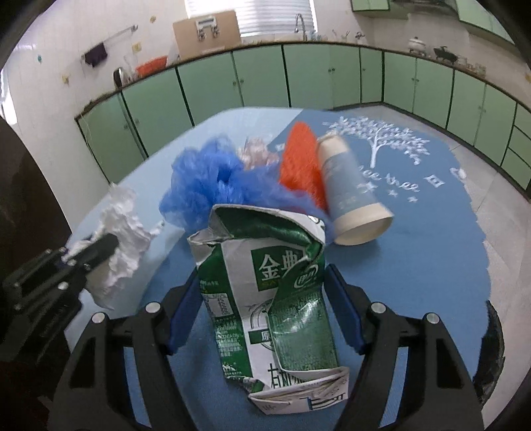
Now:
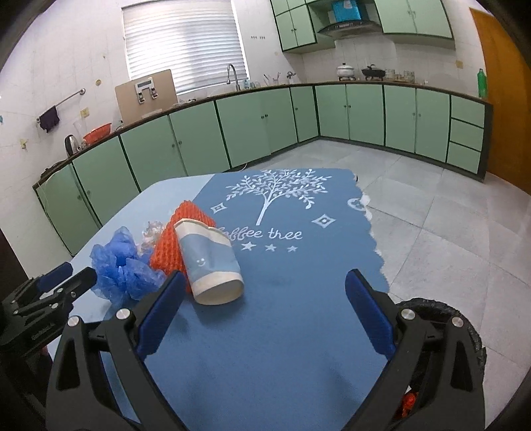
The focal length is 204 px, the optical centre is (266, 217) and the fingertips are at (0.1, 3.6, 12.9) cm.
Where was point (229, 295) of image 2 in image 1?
[364, 236]
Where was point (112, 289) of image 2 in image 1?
[202, 212]
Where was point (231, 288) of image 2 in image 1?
[373, 227]
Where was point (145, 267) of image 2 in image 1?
[268, 184]
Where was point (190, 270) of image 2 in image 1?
[345, 195]
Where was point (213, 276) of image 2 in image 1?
[376, 208]
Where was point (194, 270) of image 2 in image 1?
[352, 197]
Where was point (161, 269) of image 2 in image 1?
[299, 190]
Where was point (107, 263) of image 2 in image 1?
[205, 175]
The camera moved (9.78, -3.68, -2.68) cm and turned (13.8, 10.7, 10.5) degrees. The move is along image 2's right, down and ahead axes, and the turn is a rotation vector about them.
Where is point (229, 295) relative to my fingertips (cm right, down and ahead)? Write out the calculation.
Match in image 1: (364, 236)
Lens distortion: too large to triangulate
Estimated depth ≈ 18.6 cm
Right of the camera ≈ -3.6 cm
Down from the camera ≈ 7.6 cm
From the fingertips = (right, down, depth) - fingertips = (-3.6, 7.6, 18.6) - (0.1, 3.6, 12.9) = (-3.7, 4.0, 5.7) cm
Between the fingers? no
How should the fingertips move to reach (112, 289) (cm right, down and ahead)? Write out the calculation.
Match in image 1: (202, 212)
Lens distortion: too large to triangulate
Estimated depth ≈ 17.0 cm
Right of the camera ≈ -17.5 cm
Down from the camera ≈ 8.2 cm
From the fingertips = (right, down, depth) - fingertips = (-17.5, 8.2, 17.0) - (0.1, 3.6, 12.9) = (-17.6, 4.6, 4.1) cm
Between the fingers? no
